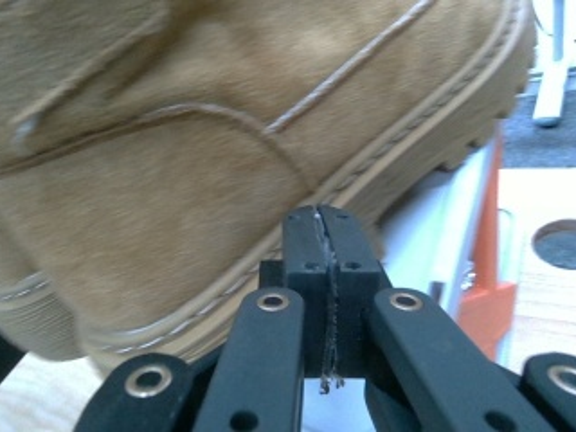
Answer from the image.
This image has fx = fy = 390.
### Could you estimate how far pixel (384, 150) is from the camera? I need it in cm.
About 13.9 cm.

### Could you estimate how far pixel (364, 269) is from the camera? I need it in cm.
About 7.9 cm.

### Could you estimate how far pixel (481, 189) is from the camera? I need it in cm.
About 15.6 cm.

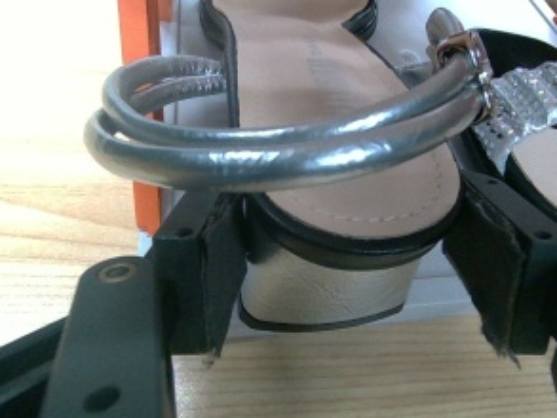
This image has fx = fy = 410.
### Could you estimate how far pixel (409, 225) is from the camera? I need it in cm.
About 7.8 cm.

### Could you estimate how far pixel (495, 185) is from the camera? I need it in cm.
About 9.0 cm.

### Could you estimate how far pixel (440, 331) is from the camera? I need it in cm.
About 13.4 cm.

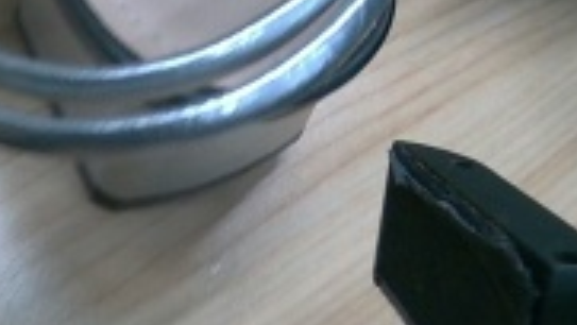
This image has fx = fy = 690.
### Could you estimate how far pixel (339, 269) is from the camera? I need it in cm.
About 15.5 cm.

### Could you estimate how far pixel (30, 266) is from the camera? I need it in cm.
About 12.3 cm.

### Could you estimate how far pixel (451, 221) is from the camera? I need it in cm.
About 9.0 cm.

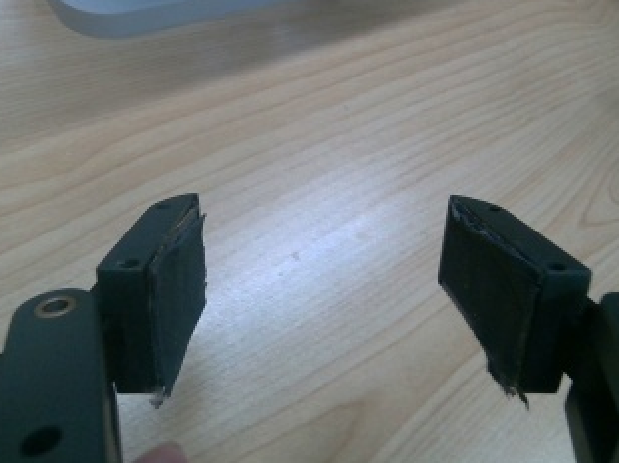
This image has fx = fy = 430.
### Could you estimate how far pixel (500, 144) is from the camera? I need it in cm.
About 21.6 cm.

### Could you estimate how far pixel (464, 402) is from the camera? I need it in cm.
About 14.4 cm.

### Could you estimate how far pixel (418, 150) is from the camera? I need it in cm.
About 20.0 cm.

